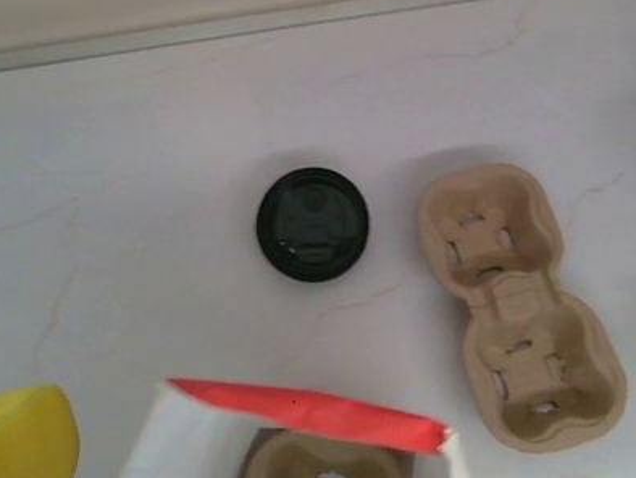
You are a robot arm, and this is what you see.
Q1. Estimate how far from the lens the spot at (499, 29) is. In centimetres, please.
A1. It's roughly 60.6 centimetres from the lens.

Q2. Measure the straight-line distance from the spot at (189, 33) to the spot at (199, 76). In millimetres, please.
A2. Around 56 millimetres.

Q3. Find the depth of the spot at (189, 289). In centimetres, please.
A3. That's 53.4 centimetres.

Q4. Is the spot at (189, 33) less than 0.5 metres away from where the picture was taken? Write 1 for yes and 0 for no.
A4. 0

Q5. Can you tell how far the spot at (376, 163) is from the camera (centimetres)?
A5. Its depth is about 56.2 centimetres.

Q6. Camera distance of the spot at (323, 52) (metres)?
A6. 0.612 metres from the camera.

